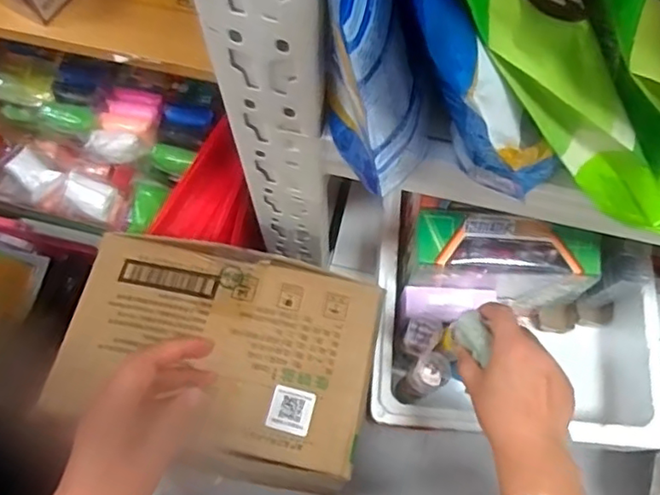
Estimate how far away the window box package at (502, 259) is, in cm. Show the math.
Edges: (411, 241), (598, 280)
Actual size ≈ 20.9 cm
Apparent size = sqrt((598 - 411)^2 + (280 - 241)^2) = 191 px
Focal length ≈ 600 px
Distance = focal length * actual size / apparent size = 600 * 20.9 / 191 = 65.7 cm
